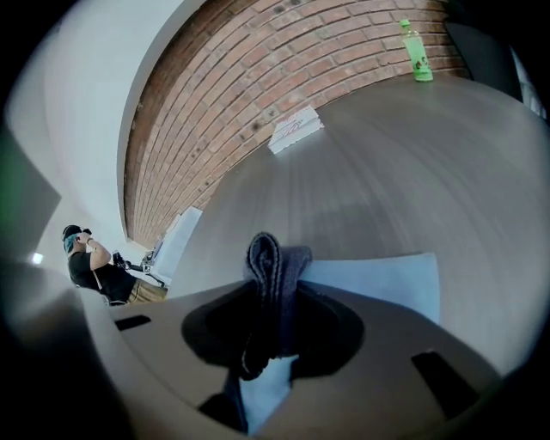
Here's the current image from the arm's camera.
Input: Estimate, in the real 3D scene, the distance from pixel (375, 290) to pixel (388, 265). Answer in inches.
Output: 0.8 in
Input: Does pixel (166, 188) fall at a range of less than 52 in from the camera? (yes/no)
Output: yes
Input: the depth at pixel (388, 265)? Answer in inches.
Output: 3.0 in
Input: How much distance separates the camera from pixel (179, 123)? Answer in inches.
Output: 19.8 in
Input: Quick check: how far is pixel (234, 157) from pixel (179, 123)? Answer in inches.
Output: 14.3 in
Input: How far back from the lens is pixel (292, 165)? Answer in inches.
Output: 10.7 in
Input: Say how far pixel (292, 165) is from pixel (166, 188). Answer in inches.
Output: 43.7 in
